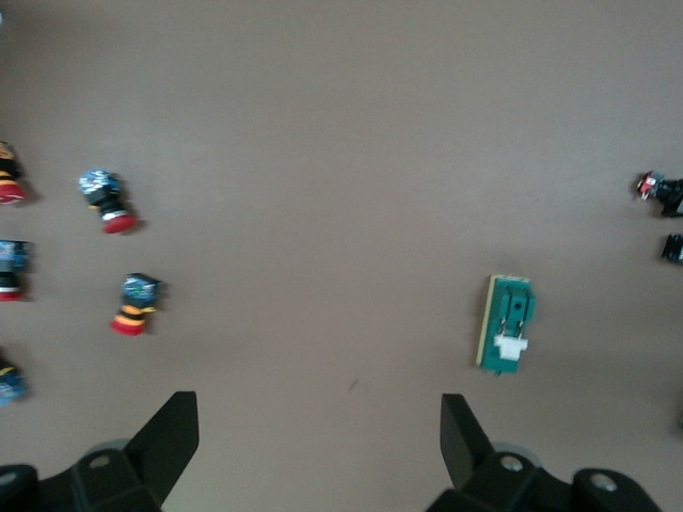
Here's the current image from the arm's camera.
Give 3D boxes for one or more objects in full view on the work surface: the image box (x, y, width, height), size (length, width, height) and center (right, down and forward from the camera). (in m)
1. small bottle with red cap: [79, 169, 57, 65], [0.081, 0.038, 0.029], [-0.295, -0.069, 0.527] m
2. small bottle with red cap: [110, 273, 51, 63], [0.079, 0.039, 0.030], [-0.264, 0.062, 0.535] m

